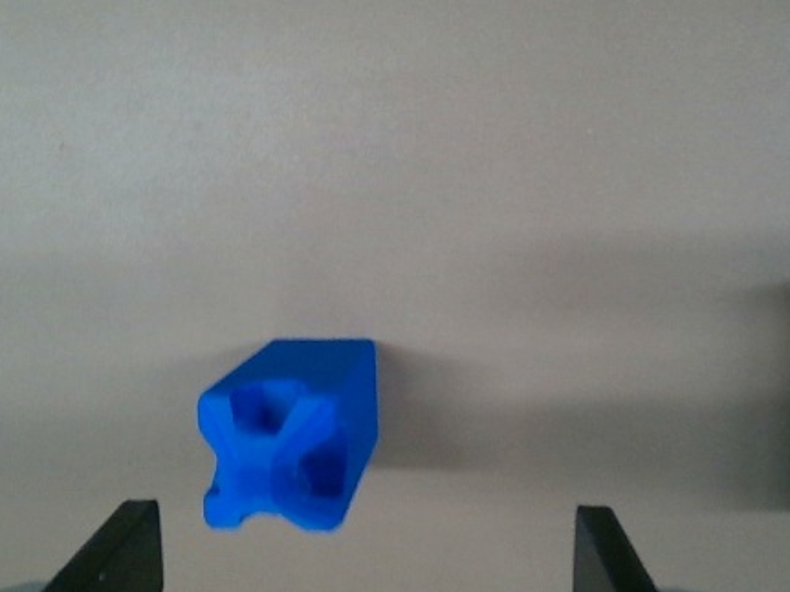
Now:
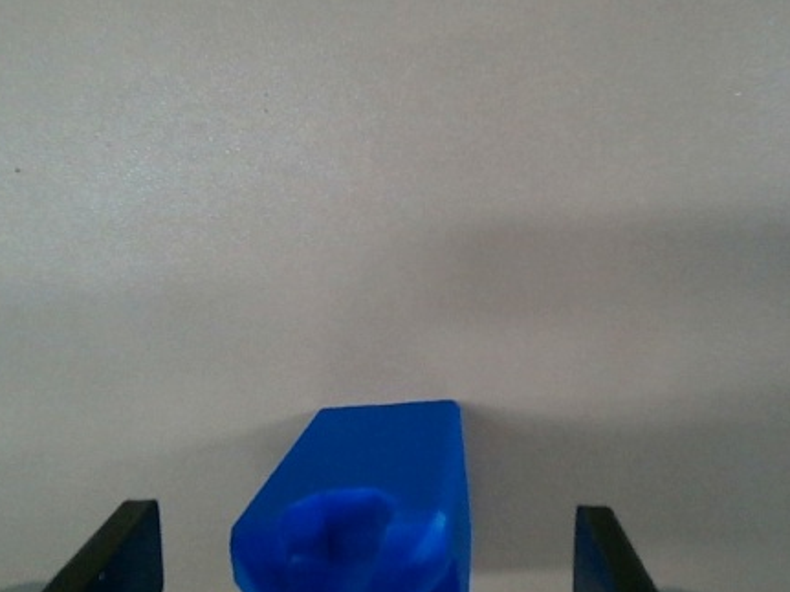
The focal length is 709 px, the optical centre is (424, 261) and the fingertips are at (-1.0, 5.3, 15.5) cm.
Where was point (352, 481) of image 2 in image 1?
[286, 376]
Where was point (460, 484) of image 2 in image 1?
[371, 398]
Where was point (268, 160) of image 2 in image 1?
[247, 153]
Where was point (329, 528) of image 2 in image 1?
[265, 407]
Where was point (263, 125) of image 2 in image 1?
[245, 126]
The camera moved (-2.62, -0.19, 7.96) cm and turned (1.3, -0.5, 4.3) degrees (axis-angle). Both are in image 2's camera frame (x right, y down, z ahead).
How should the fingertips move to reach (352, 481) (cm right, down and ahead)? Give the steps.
Same point in image 1: (286, 376)
Lens distortion: small
Without the rotation = (286, 376) rotated by (-1.3, 0.5, -4.3) degrees = (301, 402)
Disparity in y = 402 - 481 = -79 px
Pixels from centre = 402 - 261 = 141 px
Depth = (focal length · move down - pixels from centre · move ahead) / disparity = (709 · (-0.19) - 141 · 7.96) / (-79) = (-134.71 - 1122.36) / (-79) = -1257.07 / (-79) = 15.9 cm
Right of the camera = (x - centre x) · depth / focal length = (352 - 424) · 15.9 / 709 = -1.6 cm
Down from the camera = (y - centre y) · depth / focal length = (481 - 261) · 15.9 / 709 = 4.9 cm
Offset = (right, down, depth) - fingertips = (-1.6, 4.9, 15.9) - (-1.0, 5.3, 15.5) = (-0.6, -0.4, 0.4) cm
Between the fingers? yes
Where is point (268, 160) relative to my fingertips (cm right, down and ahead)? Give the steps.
Same point in image 1: (247, 153)
Lens distortion: small
Without the rotation = (247, 153) rotated by (-1.3, 0.5, -4.3) degrees = (247, 183)
Disparity in y = 183 - 160 = 23 px
Pixels from centre = 183 - 261 = -78 px
Depth = (focal length · move down - pixels from centre · move ahead) / disparity = (709 · (-0.19) - (-78) · 7.96) / 23 = (-134.71 - (-620.88)) / 23 = 486.17 / 23 = 21.1 cm
Right of the camera = (x - centre x) · depth / focal length = (268 - 424) · 21.1 / 709 = -4.6 cm
Down from the camera = (y - centre y) · depth / focal length = (160 - 261) · 21.1 / 709 = -3.0 cm
Offset = (right, down, depth) - fingertips = (-4.6, -3.0, 21.1) - (-1.0, 5.3, 15.5) = (-3.6, -8.3, 5.6) cm
Between the fingers? no
